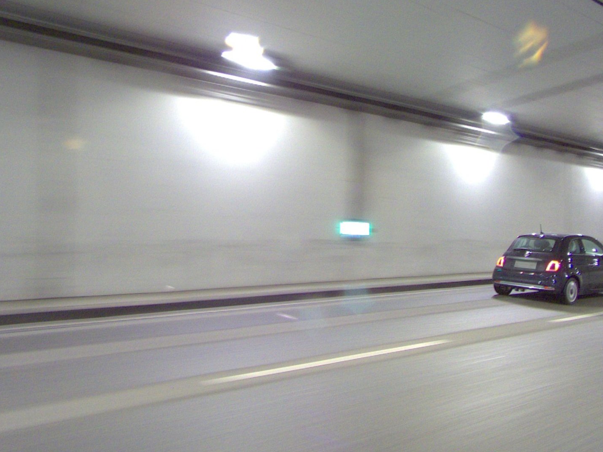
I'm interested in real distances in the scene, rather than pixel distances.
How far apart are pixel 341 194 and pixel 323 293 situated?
3196mm

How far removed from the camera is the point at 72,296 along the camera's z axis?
6.96m

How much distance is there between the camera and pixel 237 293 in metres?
7.97

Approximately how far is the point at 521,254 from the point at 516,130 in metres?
8.07

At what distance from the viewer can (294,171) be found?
1025cm

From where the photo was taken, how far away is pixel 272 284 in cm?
903

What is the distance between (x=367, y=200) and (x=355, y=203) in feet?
1.36

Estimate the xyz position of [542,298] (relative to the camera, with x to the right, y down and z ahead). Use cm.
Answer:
(482, 141, 866)

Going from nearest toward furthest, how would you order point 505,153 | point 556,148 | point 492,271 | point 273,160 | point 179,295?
1. point 179,295
2. point 492,271
3. point 273,160
4. point 505,153
5. point 556,148

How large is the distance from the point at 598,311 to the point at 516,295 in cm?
170

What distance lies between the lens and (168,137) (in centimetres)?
854

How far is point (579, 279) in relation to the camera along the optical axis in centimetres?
950

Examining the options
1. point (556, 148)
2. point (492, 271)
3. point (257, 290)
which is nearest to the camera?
point (257, 290)

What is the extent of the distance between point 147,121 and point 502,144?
40.0ft

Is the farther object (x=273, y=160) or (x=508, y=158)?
(x=508, y=158)

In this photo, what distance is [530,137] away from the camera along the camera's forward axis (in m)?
15.3

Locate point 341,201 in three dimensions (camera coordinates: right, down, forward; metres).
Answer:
(1.03, -0.61, 11.09)

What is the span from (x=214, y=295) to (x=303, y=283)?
2380mm

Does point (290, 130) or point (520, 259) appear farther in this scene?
point (290, 130)

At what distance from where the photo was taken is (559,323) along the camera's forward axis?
265 inches

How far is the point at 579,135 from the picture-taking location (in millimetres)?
17463

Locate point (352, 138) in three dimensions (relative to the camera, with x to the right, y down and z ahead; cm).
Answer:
(134, -225, 1126)

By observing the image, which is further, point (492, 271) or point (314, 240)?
point (314, 240)
